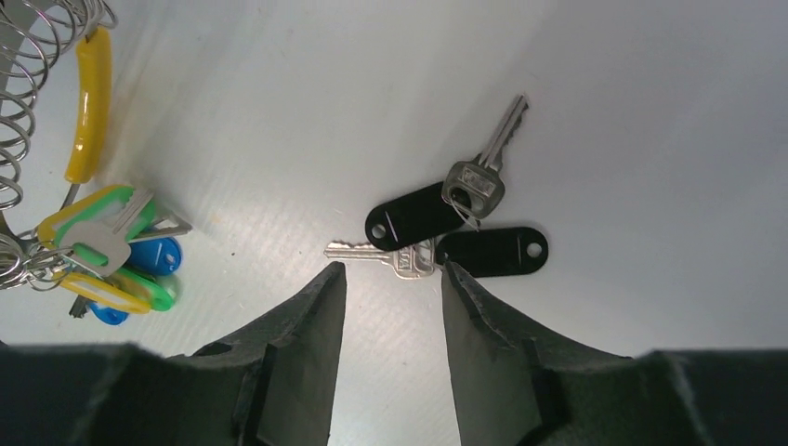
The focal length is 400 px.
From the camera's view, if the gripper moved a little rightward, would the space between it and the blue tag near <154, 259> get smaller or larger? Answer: larger
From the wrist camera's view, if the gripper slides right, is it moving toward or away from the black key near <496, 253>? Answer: toward
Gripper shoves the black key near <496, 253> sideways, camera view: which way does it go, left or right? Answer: right
